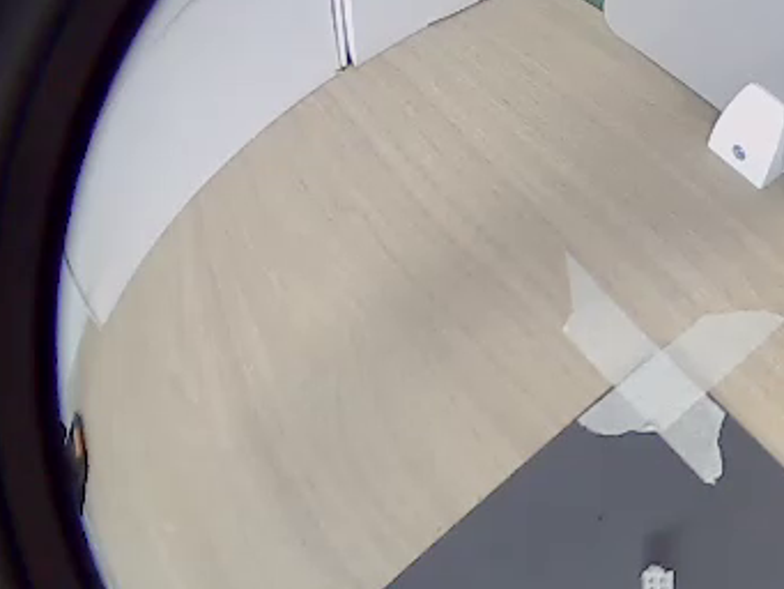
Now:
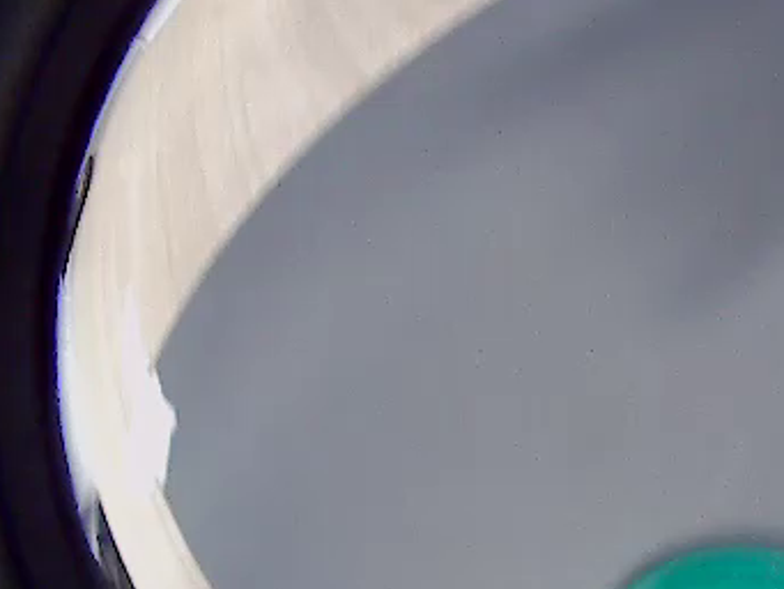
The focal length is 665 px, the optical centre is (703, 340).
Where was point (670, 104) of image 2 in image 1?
out of view
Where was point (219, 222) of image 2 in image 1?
out of view
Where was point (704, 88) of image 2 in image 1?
out of view
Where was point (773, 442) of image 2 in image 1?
out of view
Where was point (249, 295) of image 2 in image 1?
out of view
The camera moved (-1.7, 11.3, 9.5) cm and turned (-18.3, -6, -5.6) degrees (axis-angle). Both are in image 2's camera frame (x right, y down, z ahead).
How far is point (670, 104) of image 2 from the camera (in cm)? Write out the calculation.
Same point in image 1: out of view, so can't triangulate
Depth by eye: about 18.9 cm
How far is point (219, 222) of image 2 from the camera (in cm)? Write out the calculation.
Same point in image 1: out of view, so can't triangulate
Depth by eye: about 16.6 cm
